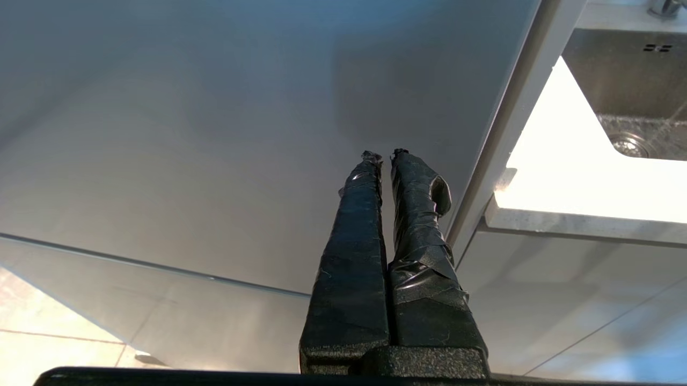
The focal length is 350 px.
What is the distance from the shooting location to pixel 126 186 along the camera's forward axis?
0.286 metres

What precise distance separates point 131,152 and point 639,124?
3.347ft

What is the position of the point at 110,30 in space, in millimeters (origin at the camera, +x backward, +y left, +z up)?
(-173, 118, 85)

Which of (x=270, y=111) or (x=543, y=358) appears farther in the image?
(x=543, y=358)

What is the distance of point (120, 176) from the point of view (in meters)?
0.276

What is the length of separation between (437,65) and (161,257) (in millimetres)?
361

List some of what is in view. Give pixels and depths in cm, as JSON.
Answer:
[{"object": "desk", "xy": [563, 177], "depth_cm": 42.1}]

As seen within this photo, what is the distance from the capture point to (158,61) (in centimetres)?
18.3

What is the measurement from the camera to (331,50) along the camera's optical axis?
161 millimetres

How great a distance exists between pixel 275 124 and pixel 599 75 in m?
0.848

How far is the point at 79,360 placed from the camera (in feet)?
3.511

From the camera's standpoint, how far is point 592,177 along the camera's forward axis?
0.421 metres

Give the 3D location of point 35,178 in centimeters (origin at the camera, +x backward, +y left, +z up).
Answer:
(-30.4, 27.3, 1.9)

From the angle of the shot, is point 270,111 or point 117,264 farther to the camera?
point 117,264

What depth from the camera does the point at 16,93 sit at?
0.221m

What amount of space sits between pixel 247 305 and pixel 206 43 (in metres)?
0.370

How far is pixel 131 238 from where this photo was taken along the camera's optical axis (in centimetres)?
36.9

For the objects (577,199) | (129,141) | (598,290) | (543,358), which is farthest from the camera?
(543,358)
